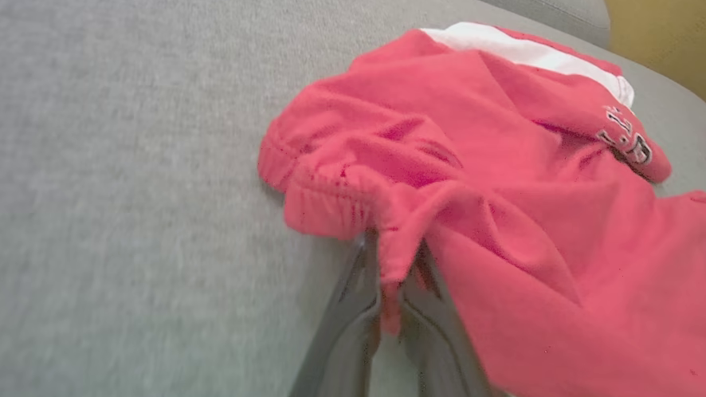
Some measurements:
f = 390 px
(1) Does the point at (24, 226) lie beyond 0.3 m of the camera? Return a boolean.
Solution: false
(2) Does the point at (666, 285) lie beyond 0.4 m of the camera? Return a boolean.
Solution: false
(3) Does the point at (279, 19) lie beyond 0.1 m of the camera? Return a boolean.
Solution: true
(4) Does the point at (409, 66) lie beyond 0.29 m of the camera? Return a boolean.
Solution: false
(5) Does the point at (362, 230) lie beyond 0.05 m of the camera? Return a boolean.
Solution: true
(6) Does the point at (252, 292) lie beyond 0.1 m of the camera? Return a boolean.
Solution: true
